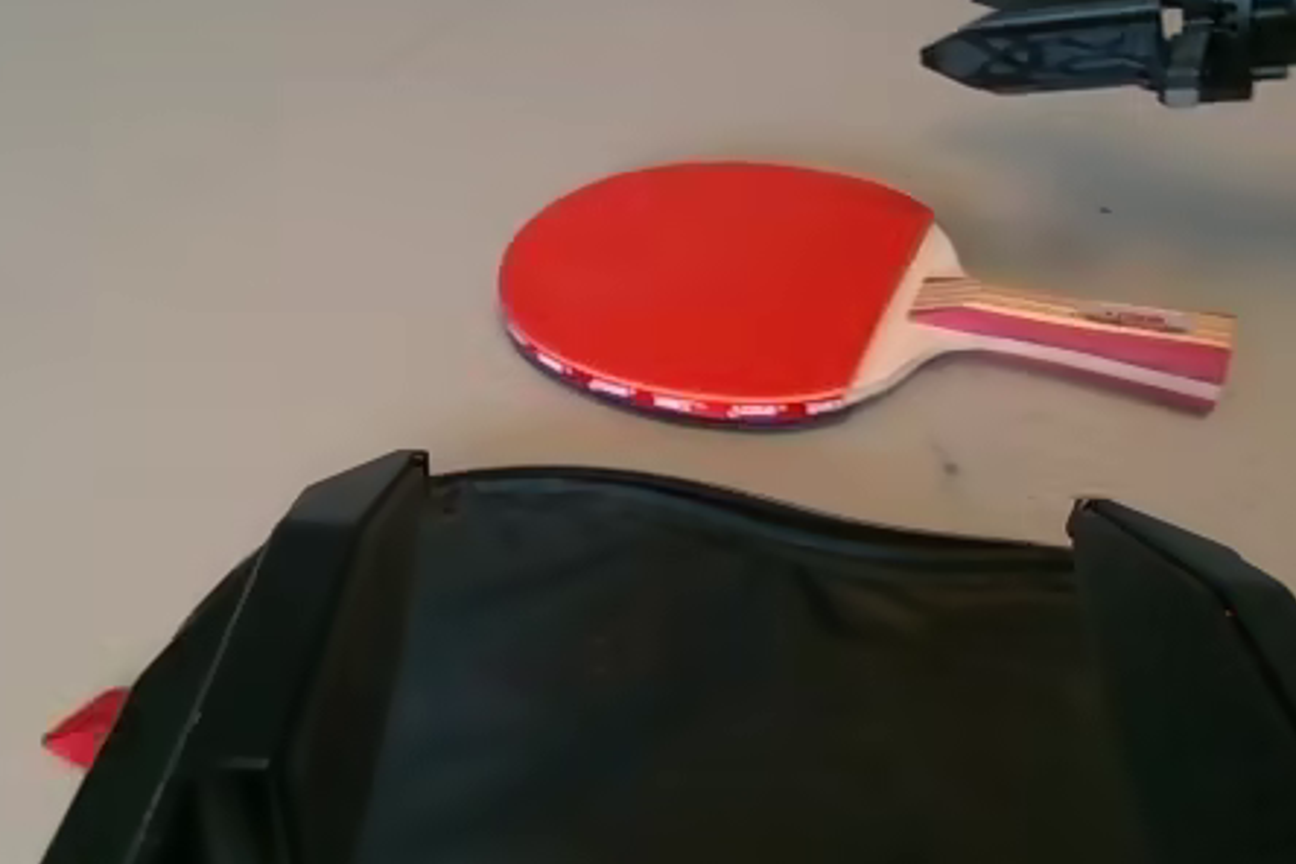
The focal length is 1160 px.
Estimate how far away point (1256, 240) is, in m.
0.438
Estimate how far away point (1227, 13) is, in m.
0.357
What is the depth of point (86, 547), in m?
0.334
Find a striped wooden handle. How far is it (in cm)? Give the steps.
Location: (1163, 351)
Edge pixels: (916, 302), (1228, 364)
Apparent span = √((1228 - 916)² + (364 - 302)²) = 318 px
Real span ≈ 9.9 cm
Distance from the camera = focal length · real span / apparent span = 1160 · 9.9 / 318 = 36.1 cm
